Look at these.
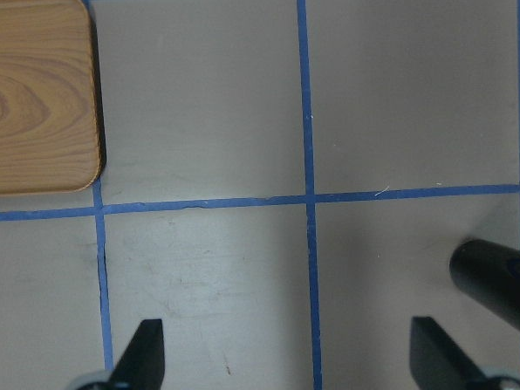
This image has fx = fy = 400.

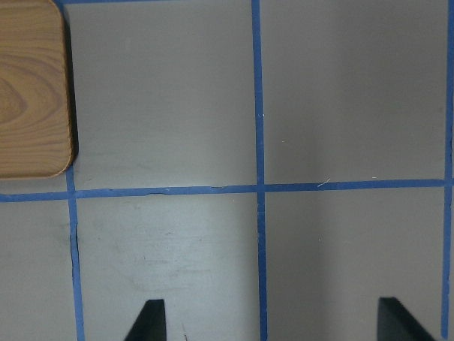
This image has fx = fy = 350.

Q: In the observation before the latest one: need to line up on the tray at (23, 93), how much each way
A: left by 269 mm, then up by 125 mm
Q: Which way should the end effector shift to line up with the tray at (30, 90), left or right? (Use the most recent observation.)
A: left
